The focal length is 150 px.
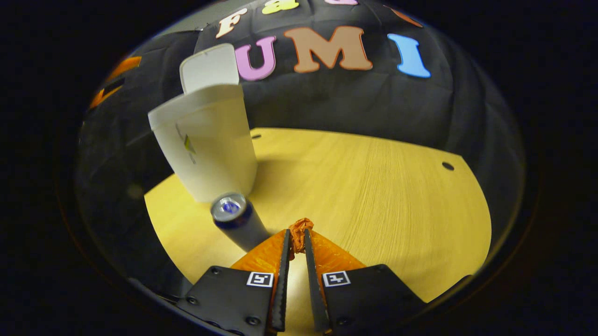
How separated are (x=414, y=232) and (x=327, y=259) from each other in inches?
8.82

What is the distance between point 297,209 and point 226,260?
173 millimetres

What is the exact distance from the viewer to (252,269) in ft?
0.27

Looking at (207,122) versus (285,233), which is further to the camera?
(207,122)

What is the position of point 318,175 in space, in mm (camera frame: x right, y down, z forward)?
(63, -22, 385)

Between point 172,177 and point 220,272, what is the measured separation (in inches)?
25.93

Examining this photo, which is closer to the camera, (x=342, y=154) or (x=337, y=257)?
(x=337, y=257)

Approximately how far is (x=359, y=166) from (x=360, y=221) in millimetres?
209

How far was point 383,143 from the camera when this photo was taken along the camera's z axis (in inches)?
20.16

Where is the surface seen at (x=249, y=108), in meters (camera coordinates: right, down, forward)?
(-0.260, -0.492, 0.786)

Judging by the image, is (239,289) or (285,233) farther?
(285,233)

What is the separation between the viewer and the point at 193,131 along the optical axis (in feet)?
0.69

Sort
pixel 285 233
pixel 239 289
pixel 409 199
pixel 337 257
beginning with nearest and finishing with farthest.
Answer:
1. pixel 239 289
2. pixel 337 257
3. pixel 285 233
4. pixel 409 199

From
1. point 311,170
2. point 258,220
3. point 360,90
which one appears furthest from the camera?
point 360,90

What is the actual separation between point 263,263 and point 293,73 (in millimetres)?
777

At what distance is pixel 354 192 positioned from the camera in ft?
1.04

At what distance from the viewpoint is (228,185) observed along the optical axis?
0.30m

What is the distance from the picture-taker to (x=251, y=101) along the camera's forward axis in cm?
73.8

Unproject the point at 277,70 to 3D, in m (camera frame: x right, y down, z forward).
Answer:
(-0.076, -0.610, 0.549)

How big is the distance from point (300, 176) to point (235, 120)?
219mm

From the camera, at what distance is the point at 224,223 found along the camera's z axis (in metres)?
0.16

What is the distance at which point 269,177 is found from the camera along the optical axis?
1.322 ft

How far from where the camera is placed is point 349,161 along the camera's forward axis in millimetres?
426
